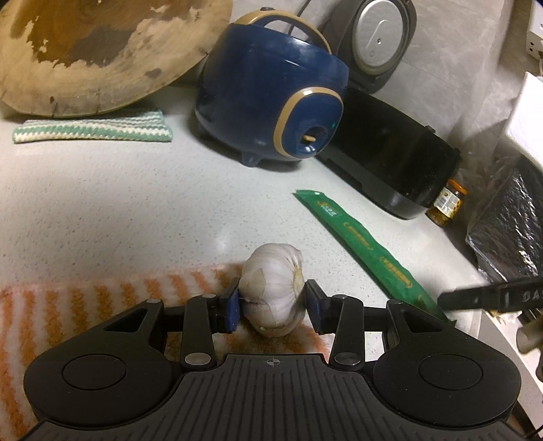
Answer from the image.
Query: If this photo were mirrored horizontally, which would appear on the right, the whole white papery garlic bulb or the long green wrapper?
Result: The whole white papery garlic bulb.
Query: If I flick the long green wrapper sideways toward whichever left-or-right border of the image is closest, does it go right or left?
Result: Right.
Query: If you stood behind the camera looking the way it points, which hand would be on the side of the orange-and-white striped cloth @ (78, 311): right or left?
Result: Left.
Query: A robot reported the long green wrapper as the more distant object compared with the whole white papery garlic bulb. Was that report accurate?
Result: Yes.
Query: If the camera focused exactly on the whole white papery garlic bulb, would the long green wrapper be blurred because it lies behind the focus or in front of the focus?
Result: Behind the focus.
